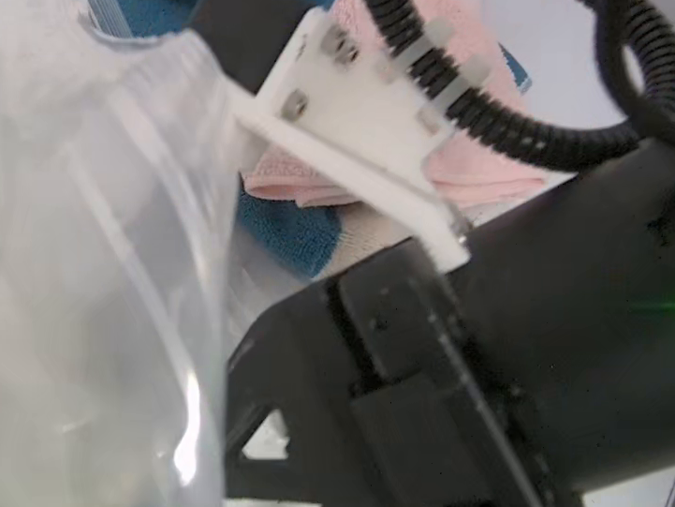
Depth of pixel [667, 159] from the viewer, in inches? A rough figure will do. 5 in
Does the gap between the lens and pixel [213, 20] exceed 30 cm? nope
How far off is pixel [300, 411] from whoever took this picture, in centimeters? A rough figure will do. 14 cm
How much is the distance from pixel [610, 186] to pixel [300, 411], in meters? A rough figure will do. 0.07 m
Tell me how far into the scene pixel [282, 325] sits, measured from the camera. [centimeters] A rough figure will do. 14 cm
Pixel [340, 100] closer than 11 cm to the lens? nope
